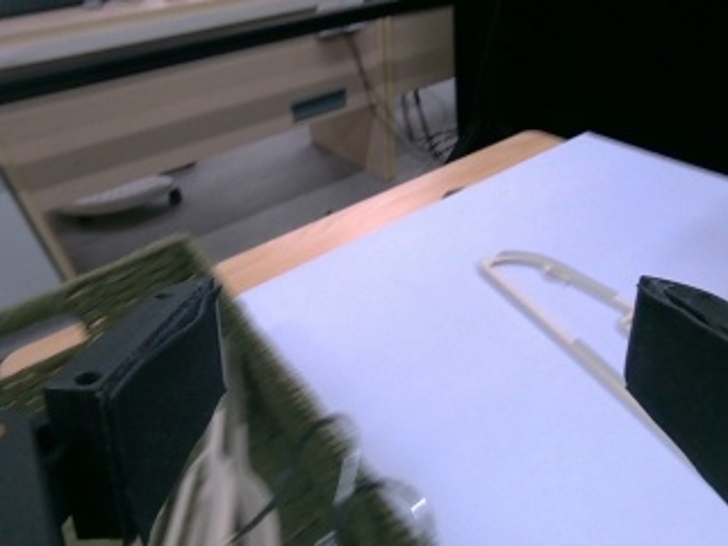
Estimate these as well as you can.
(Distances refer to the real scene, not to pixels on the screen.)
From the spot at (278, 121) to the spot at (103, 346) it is 161.2 centimeters.
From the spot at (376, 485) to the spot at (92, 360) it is 16.2 centimeters.
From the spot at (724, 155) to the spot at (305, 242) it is 96.7 centimeters.
